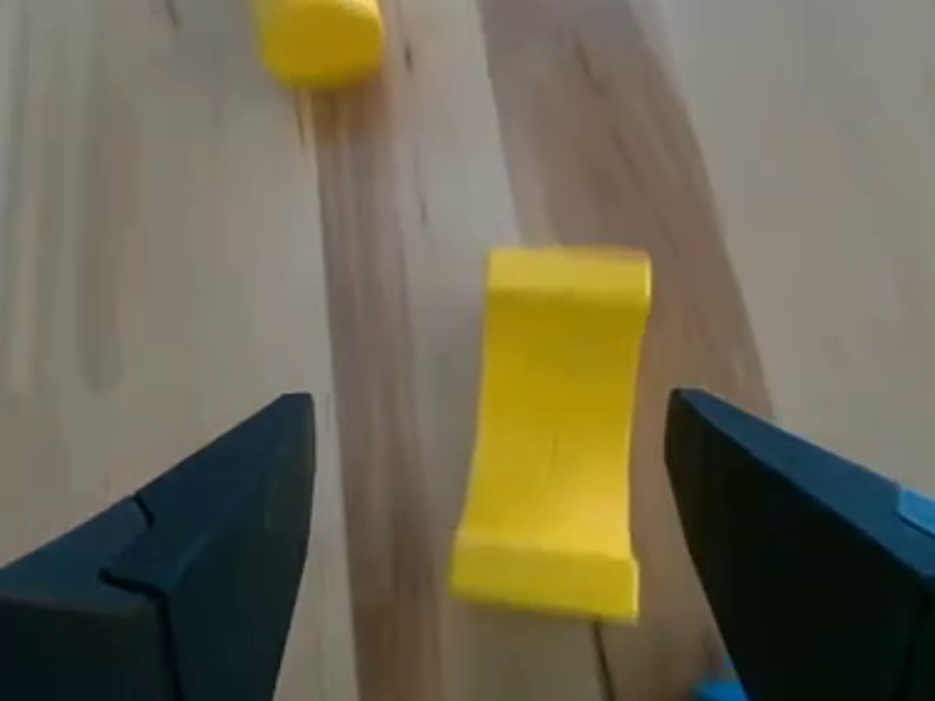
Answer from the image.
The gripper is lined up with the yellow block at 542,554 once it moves 8 millimeters right and 30 millimeters down.
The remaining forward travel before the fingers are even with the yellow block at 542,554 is 10 millimeters.
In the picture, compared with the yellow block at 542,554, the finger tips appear higher.
